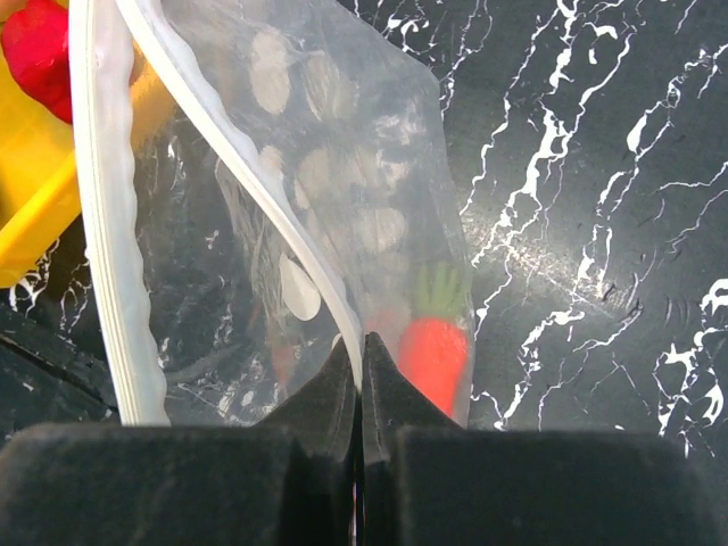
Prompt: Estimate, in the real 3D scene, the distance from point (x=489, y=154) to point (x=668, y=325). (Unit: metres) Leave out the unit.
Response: 0.174

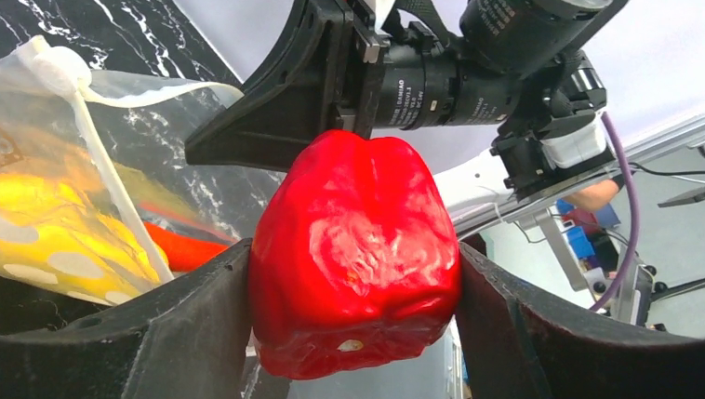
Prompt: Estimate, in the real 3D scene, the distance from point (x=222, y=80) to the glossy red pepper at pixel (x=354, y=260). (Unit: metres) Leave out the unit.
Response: 0.631

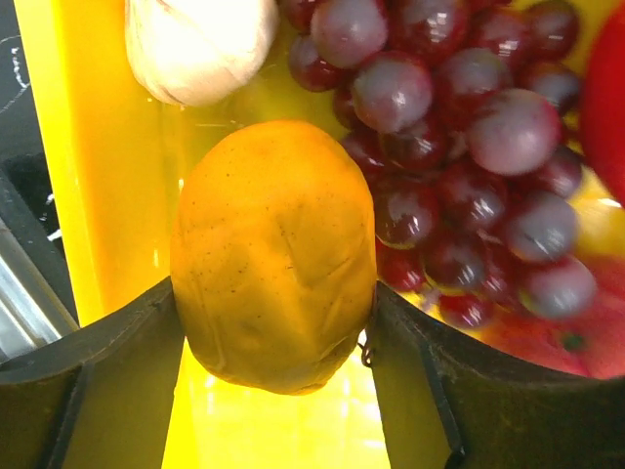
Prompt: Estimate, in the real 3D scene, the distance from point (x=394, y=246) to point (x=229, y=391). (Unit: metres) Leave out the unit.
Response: 0.134

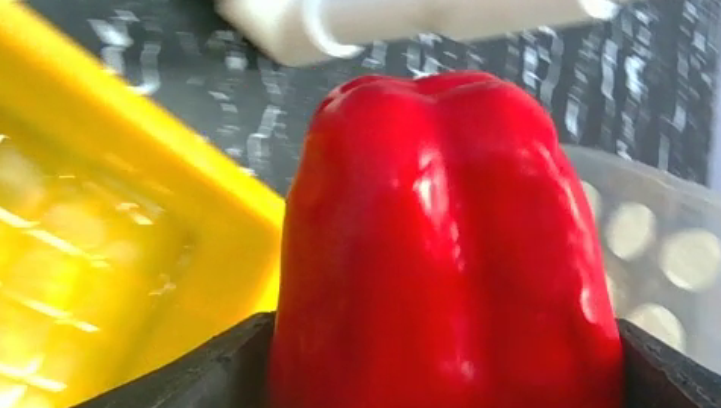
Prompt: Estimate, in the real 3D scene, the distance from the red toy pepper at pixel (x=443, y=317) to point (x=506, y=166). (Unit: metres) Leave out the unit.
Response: 0.027

